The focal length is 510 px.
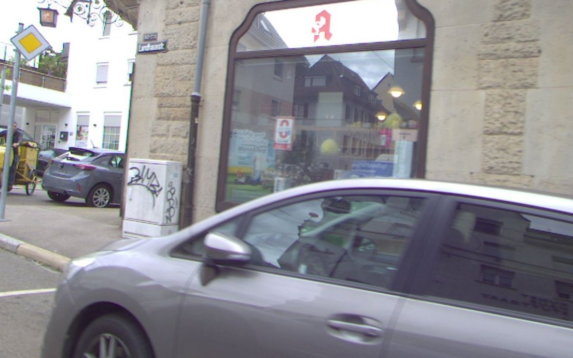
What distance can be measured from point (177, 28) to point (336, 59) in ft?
9.24

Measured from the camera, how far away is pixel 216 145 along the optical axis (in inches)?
287

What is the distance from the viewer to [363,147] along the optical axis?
6794mm

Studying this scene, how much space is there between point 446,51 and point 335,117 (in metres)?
1.98

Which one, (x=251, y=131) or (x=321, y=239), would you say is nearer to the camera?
(x=321, y=239)

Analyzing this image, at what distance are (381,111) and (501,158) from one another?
6.25 m

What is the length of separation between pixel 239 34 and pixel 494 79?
11.7 ft

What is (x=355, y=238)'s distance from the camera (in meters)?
3.81

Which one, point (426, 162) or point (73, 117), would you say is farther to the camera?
point (73, 117)

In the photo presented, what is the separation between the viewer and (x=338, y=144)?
6.90 meters

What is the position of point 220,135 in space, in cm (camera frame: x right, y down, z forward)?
(-91, -58, 727)

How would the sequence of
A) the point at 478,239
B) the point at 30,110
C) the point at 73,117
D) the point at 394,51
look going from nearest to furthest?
the point at 478,239, the point at 394,51, the point at 73,117, the point at 30,110

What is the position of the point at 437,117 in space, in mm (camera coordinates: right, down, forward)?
(1671, -648, 5518)

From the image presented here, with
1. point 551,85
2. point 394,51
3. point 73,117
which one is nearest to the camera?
point 551,85

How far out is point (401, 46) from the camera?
19.1ft

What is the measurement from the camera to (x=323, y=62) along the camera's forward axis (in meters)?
6.50

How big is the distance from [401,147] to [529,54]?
163 cm

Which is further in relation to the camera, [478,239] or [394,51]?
[394,51]

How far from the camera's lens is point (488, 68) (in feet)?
17.1

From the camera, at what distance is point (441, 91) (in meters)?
5.50

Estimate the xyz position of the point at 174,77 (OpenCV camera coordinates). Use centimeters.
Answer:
(-168, -148, 780)

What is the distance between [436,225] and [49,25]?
851 cm

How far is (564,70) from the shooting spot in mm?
4835
